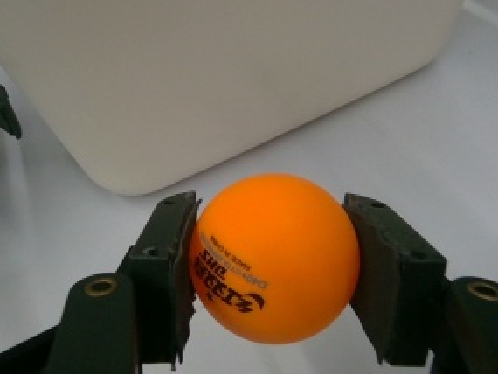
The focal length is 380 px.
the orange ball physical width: 33 millimetres
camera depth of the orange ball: 62 millimetres
